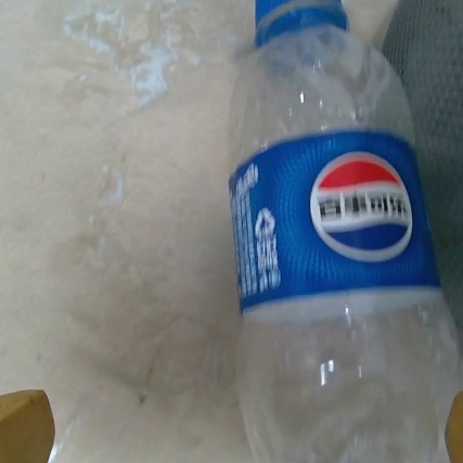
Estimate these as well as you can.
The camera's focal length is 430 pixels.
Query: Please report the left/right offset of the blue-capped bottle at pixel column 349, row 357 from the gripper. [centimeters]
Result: right: 2.3
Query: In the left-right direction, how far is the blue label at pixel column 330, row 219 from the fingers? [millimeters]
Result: right: 19
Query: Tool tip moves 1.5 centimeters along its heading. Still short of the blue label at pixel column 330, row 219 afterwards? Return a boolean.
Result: True
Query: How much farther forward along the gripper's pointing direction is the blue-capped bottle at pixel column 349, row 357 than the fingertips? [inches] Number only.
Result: 0.4
